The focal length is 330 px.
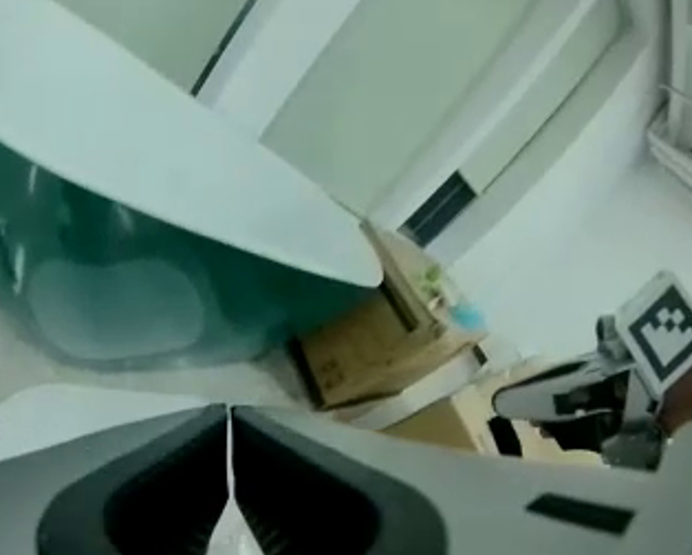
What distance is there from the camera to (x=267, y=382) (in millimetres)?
1156

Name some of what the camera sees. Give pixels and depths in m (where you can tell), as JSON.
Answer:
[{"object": "bath mat", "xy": [40, 426]}, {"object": "bathtub", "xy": [73, 221], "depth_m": 0.267}]

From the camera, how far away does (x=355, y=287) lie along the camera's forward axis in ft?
2.80

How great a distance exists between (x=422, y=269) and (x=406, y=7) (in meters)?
1.04

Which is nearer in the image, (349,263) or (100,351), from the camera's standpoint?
(100,351)

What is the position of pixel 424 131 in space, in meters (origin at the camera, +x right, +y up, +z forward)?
(0.417, 0.708, 1.626)

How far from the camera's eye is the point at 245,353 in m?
1.01

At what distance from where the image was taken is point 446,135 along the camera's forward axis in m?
1.64

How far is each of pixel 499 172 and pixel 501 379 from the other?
63.41 inches

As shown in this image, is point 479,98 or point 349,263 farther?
point 479,98

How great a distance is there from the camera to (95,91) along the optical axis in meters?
0.57

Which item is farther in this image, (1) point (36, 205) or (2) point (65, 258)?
(2) point (65, 258)

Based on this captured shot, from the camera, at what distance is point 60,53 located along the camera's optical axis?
0.46 m

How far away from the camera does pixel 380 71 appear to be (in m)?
1.27

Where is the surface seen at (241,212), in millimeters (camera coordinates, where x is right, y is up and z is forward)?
(-363, 231, 1126)

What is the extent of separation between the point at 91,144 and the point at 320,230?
82.9 cm

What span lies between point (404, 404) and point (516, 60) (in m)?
1.80

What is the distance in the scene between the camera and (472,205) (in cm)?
248.8
